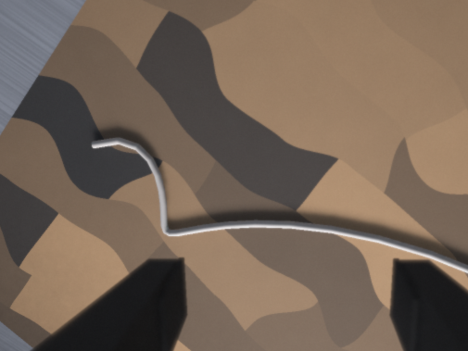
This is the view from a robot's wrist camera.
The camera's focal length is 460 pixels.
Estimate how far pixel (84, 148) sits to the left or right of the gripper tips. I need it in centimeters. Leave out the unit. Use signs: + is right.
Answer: -10.2
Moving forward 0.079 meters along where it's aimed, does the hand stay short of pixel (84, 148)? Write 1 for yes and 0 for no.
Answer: 1
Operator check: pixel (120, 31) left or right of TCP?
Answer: left
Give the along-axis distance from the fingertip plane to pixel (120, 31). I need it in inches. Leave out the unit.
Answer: 4.9
